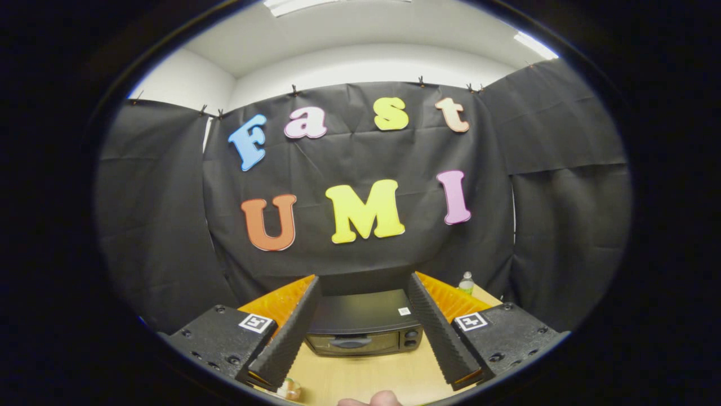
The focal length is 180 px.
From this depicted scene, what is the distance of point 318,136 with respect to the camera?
0.868 m

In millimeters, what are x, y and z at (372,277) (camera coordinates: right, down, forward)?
(31, 397, 810)

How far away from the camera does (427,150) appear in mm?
907

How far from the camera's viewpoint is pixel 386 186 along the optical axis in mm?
880

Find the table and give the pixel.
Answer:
(366, 375)

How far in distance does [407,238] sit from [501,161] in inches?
32.60

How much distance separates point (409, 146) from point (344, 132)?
36.0 cm

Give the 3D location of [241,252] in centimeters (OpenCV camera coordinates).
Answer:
(-64.3, 28.1, 74.9)

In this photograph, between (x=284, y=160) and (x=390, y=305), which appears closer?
(x=390, y=305)

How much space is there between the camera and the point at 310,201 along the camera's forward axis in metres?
0.840

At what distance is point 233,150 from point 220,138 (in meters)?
0.168

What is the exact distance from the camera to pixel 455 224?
0.870 meters

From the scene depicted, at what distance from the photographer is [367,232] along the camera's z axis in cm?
84.3

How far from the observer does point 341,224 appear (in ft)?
2.756

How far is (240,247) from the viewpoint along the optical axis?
75.3 cm

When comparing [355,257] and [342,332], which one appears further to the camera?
[355,257]

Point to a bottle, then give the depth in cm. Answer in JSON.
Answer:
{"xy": [466, 282], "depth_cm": 55.4}

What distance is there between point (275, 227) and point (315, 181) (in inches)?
12.80
